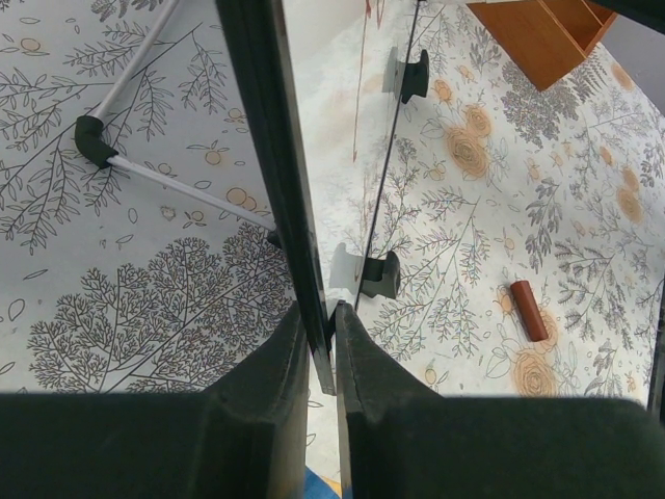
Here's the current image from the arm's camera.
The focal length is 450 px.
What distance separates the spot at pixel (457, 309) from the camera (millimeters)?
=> Roughly 281 mm from the viewpoint.
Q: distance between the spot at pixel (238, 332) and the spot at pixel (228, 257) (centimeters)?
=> Approximately 3.7 cm.
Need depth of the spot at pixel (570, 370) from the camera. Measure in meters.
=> Close to 0.312 m.
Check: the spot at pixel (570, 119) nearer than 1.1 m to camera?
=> yes
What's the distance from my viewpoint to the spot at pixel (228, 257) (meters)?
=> Close to 0.219 m.
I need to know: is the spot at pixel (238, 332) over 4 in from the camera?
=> yes
